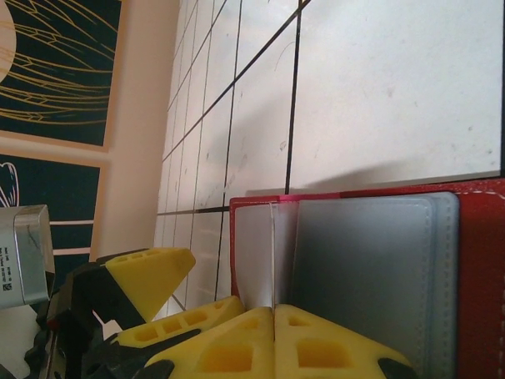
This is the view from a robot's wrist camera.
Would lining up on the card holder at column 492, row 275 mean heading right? yep
